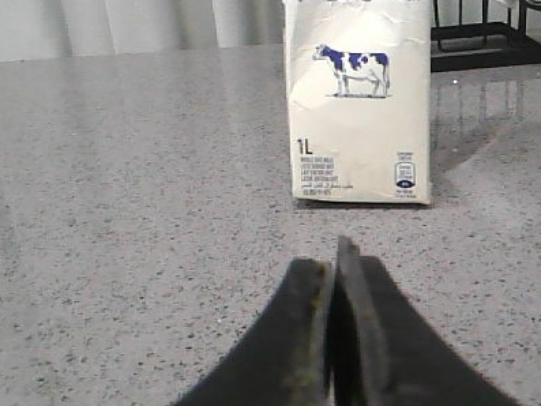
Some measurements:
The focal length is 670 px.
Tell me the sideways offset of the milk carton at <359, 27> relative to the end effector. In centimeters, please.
1.7 cm right
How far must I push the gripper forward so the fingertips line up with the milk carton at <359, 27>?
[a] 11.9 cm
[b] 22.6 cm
[b]
